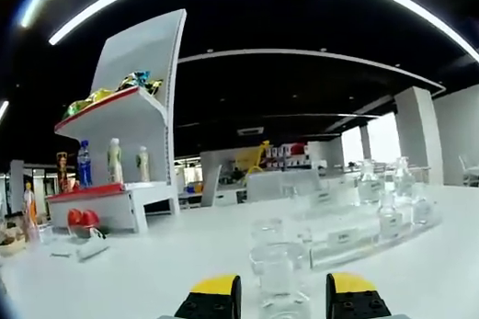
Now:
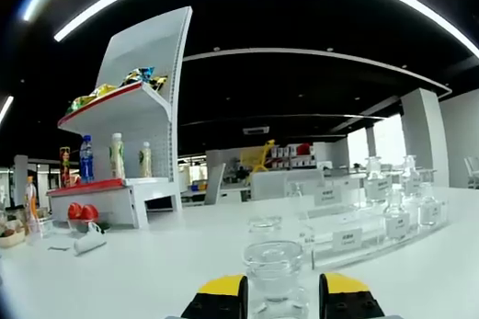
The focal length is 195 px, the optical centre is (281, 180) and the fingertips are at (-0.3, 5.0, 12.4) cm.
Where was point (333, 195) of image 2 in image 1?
[329, 197]
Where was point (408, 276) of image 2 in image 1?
[402, 272]
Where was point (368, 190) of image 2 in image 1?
[362, 191]
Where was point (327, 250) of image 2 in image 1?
[324, 249]
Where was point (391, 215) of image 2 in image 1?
[384, 215]
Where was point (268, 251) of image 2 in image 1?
[274, 252]
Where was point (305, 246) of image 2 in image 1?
[304, 247]
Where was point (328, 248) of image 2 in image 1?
[325, 248]
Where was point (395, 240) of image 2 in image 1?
[389, 238]
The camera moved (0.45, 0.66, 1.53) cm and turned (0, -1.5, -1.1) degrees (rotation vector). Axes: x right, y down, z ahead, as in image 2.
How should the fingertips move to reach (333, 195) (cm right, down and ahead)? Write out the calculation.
In image 1: (329, 197)
Lens distortion: small
With the camera's turn undone = (329, 197) rotated by (0, 1.5, 1.1) degrees = (334, 198)
Parallax in y = 198 - 195 = 3 px, too small to triangulate
Depth ≈ 30.9 cm
Right of the camera ≈ 8.4 cm
Down from the camera ≈ 2.4 cm
From the fingertips = (right, down, depth) - fingertips = (8.4, 2.4, 30.9) - (-0.3, 5.0, 12.4) = (8.7, -2.6, 18.5) cm
Between the fingers? no
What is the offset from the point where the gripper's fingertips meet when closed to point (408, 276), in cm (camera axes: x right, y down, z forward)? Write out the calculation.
In image 1: (402, 272)
Lens distortion: too large to triangulate
Depth ≈ 18.3 cm
Right of the camera ≈ 15.8 cm
Down from the camera ≈ 12.0 cm
From the fingertips = (right, down, depth) - fingertips = (15.8, 12.0, 18.3) - (-0.3, 5.0, 12.4) = (16.1, 7.0, 5.9) cm
Between the fingers? no
